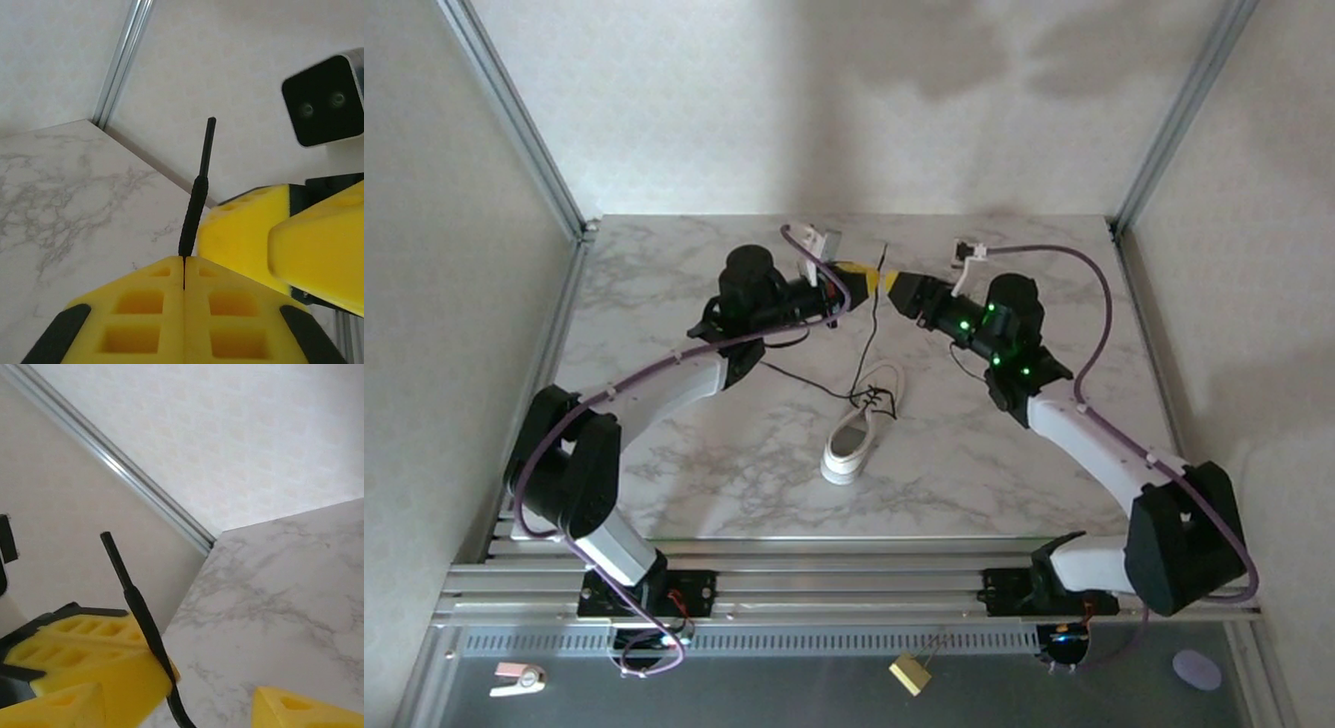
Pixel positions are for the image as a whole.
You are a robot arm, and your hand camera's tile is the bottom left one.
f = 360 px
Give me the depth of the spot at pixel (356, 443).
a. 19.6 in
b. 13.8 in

a. 19.6 in

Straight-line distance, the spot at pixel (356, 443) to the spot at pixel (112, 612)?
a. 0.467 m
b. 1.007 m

a. 0.467 m

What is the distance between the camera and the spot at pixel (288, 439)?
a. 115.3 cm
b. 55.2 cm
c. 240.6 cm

b. 55.2 cm

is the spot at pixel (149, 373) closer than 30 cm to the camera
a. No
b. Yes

a. No

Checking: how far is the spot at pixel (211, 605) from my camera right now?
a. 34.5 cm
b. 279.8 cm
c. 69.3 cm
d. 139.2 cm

c. 69.3 cm

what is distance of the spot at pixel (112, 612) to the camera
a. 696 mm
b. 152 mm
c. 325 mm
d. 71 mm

b. 152 mm

